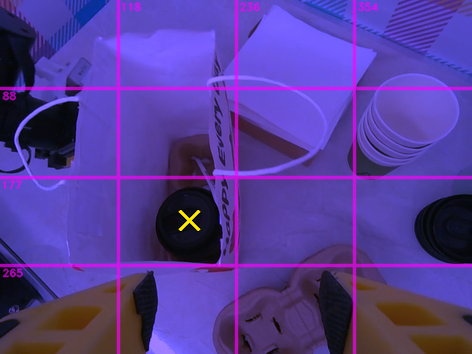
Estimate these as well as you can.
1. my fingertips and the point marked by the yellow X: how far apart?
0.261 m
